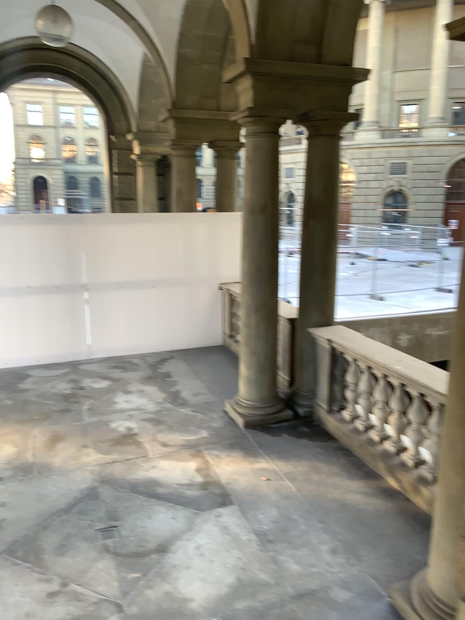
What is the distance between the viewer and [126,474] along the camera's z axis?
4.38 m

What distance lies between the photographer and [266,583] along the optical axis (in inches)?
125

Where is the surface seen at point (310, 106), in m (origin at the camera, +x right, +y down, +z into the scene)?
(0.75, -1.88, 4.93)

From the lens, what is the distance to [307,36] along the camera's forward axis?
4738 mm

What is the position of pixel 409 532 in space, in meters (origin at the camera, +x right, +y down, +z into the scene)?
(1.25, 1.61, 3.63)

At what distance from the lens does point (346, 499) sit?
405cm

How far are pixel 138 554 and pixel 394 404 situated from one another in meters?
2.30

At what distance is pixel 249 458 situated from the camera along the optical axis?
4.68 metres

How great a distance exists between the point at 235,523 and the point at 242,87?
3.82 meters

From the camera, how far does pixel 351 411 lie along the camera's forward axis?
4.93 m

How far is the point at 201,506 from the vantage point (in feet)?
13.0

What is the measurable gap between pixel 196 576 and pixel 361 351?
2.41 meters

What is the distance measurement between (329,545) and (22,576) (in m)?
2.00

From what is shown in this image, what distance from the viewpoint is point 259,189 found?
16.4 feet

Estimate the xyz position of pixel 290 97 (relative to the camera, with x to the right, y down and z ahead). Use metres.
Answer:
(0.56, -1.94, 4.86)

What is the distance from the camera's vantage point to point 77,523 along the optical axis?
376 cm

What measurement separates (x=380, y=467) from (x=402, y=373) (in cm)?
87
